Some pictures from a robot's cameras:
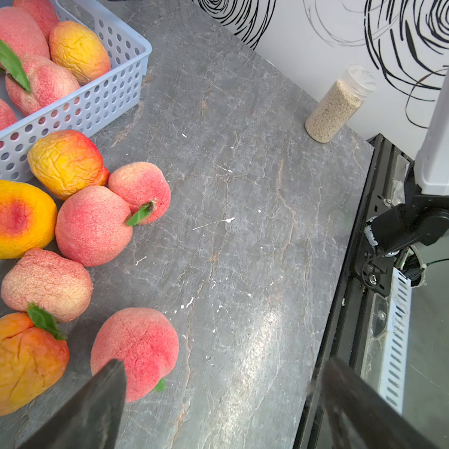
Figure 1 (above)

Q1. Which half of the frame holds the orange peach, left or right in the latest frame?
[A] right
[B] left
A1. B

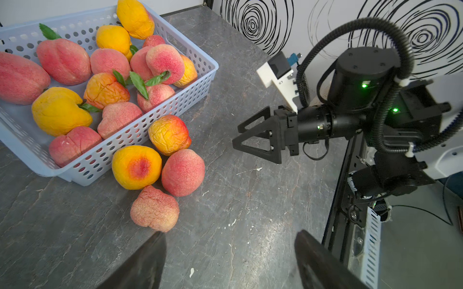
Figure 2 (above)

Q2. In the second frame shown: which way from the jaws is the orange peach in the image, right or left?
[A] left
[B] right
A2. A

